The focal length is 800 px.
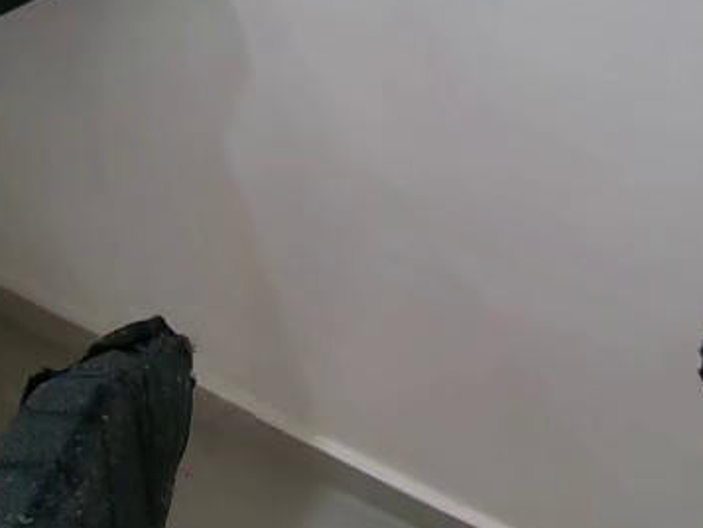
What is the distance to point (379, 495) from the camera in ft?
3.035

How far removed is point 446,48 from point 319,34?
0.314 feet

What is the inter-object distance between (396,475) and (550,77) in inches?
22.26

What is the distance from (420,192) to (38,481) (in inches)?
22.05

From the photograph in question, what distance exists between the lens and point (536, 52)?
0.496m

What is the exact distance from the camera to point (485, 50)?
511mm

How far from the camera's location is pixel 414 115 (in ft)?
1.877

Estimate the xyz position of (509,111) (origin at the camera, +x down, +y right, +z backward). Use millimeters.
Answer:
(-102, 106, -533)

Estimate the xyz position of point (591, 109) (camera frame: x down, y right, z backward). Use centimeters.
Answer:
(-9.8, 15.3, -50.3)

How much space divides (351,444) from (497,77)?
21.60 inches

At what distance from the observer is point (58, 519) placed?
0.068 m

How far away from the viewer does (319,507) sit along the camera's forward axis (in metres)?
0.913

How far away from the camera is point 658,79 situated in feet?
1.540

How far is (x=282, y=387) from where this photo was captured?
931 millimetres

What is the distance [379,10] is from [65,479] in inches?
19.59

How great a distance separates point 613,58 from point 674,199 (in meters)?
0.108

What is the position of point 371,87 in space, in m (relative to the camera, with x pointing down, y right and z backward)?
(-0.127, 0.014, -0.574)

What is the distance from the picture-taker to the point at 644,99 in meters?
0.482
